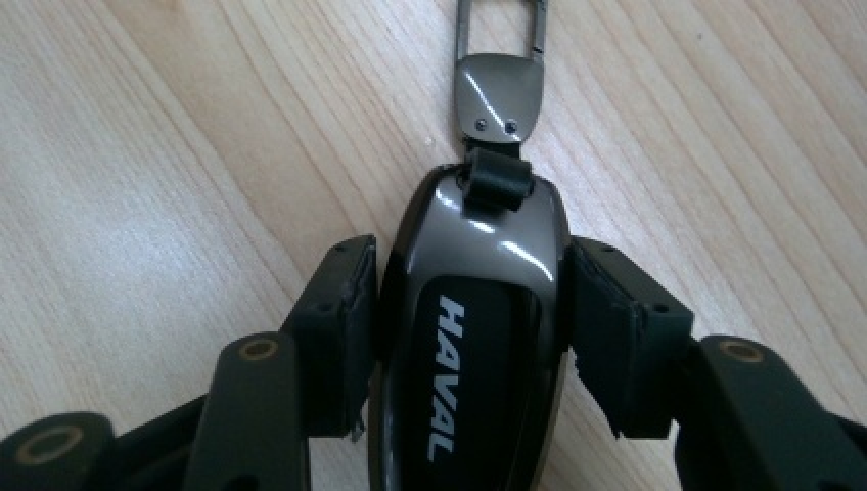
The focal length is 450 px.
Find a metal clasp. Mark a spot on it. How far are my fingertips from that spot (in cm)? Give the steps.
Where the fingertips would meet: at (467, 279), depth ≈ 11.2 cm
Metal clasp: at (497, 78), depth ≈ 10.1 cm
Ahead = object depth − fingertip depth = 10.1 − 11.2 = -1.1 cm
Right of the fingertips ≈ 0.6 cm
Down from the fingertips ≈ -4.7 cm
Distance = √(ahead² + right² + down²) = √((-1.1)² + 0.6² + (-4.7)²) = 4.9 cm
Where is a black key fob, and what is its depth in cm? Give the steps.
Position in the image: (471, 342)
Edge pixels: (377, 323), (566, 340)
Apparent size = √((566 − 377)² + (340 − 323)²) = 190 px
Real size ≈ 3.6 cm
Distance = focal length × real size ÷ apparent size = 450 × 3.6 ÷ 190 = 8.5 cm
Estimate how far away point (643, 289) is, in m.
0.071
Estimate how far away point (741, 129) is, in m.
0.108
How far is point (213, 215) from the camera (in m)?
0.110
